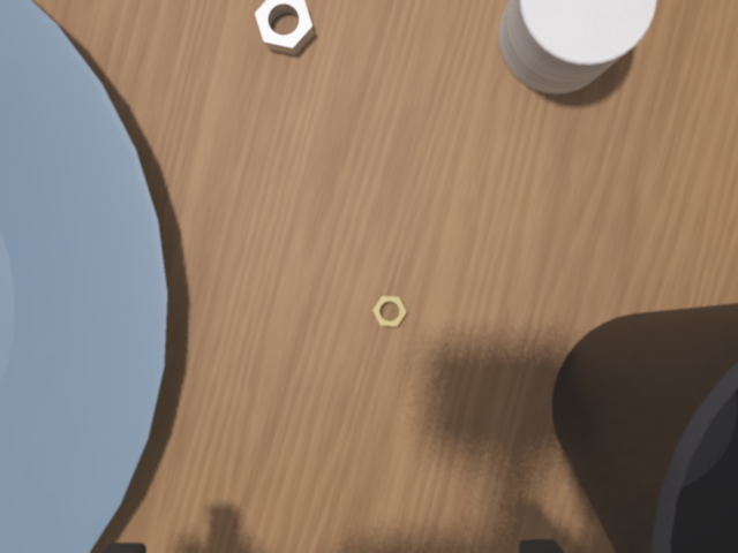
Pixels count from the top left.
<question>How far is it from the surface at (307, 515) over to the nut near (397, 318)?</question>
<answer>Close to 74 mm.</answer>
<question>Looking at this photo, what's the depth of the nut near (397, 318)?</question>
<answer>It's roughly 217 mm from the lens.</answer>
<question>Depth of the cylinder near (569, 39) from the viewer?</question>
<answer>Somewhere near 186 mm.</answer>
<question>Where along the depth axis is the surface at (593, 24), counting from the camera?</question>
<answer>About 186 mm from the camera.</answer>
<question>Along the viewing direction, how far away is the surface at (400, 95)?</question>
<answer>Maybe 221 mm.</answer>
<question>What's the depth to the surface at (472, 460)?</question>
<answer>Depth: 223 mm.</answer>
